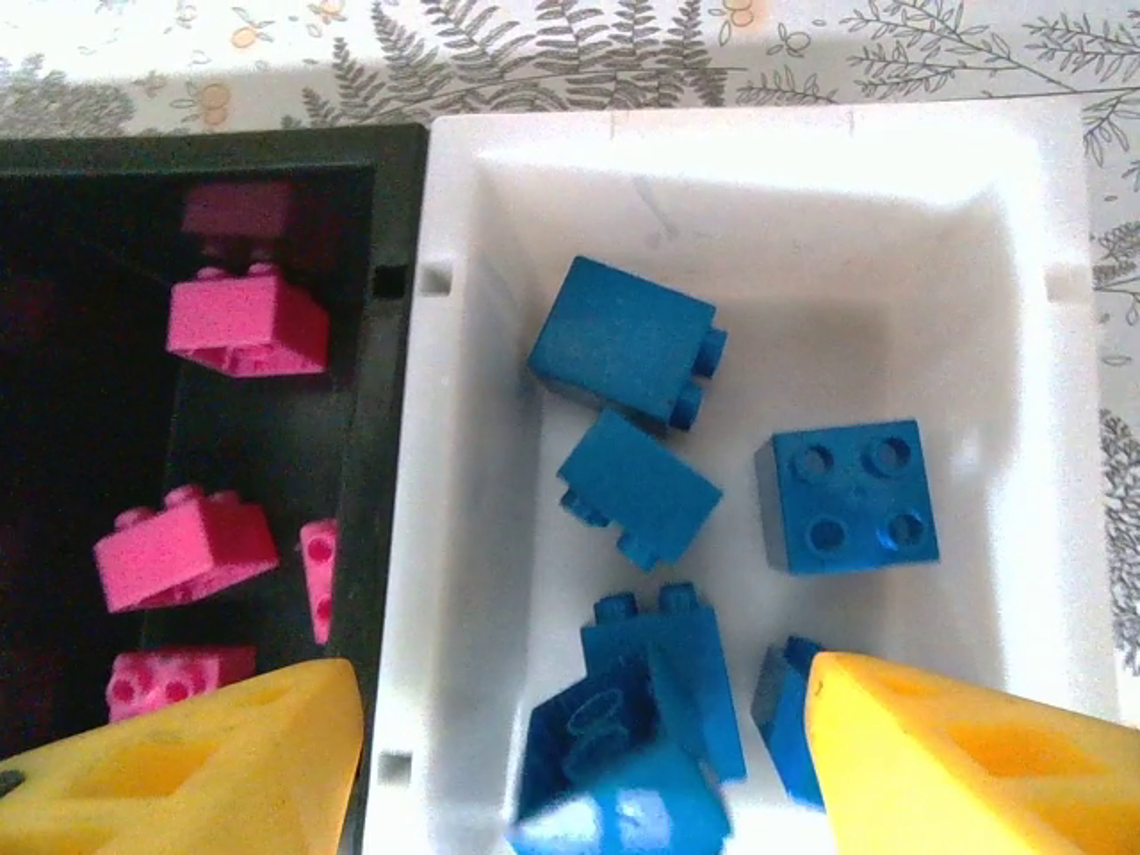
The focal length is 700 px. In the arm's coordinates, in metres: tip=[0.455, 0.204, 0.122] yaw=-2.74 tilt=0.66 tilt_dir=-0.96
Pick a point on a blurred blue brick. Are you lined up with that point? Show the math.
Blurred blue brick: pixel (620, 811)
Going straight down, the gripper lands at: (628, 643)
Offset right in the image ≈ 0.001 m
Offset up in the image ≈ -0.025 m
Image right, in the arm's axes = (cos(yaw), sin(yaw)) = (cos(-2.74), sin(-2.74)) = (-0.920, -0.391)
Image up, in the arm's axes = (-sin(yaw), cos(yaw)) = (0.391, -0.920)
Move = offset right * image right + offset up * image up = 0.001 * (-0.920, -0.391) + (-0.025) * (0.391, -0.920) = (-0.011, 0.023) m
Target = tip + move = (0.455, 0.204) + (-0.011, 0.023) = (0.444, 0.227) m
Length of the move = sqrt((-0.011)^2 + 0.023^2) = 0.025 m
Lined up (within 0.02 m)? 0.025 >= 0.02, so no
